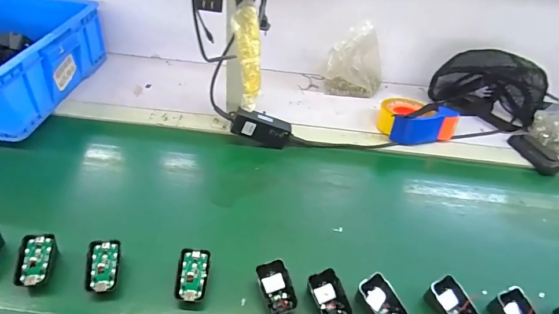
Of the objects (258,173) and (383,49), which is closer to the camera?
(258,173)

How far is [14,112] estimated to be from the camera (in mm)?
627

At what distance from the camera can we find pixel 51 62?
2.292ft

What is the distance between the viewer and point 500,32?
913 millimetres

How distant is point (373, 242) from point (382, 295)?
0.325 ft

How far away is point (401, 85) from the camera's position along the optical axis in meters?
0.980

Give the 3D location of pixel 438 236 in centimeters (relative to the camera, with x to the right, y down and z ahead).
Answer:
(25.9, 13.0, 59.5)

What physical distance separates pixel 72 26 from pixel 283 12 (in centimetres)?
49.6

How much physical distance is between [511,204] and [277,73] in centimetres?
60.4

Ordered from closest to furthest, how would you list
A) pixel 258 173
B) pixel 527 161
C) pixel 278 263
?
pixel 278 263 < pixel 258 173 < pixel 527 161

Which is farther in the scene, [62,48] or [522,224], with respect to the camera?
[62,48]

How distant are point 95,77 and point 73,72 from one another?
0.273 feet

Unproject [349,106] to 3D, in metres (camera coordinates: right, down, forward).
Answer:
(0.172, -0.125, 0.884)

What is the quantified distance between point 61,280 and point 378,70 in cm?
85.2

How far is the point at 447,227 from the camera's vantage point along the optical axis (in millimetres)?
613

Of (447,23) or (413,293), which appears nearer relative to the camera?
(413,293)

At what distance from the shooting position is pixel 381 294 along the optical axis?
1.660ft

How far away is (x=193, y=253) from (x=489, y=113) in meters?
0.792

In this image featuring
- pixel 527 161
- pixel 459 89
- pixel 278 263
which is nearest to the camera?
pixel 278 263

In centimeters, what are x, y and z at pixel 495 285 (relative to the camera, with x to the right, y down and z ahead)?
(30.3, 18.2, 51.8)

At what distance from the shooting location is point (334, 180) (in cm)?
69.5

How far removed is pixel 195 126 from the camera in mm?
752

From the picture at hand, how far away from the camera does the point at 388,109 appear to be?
0.792 meters
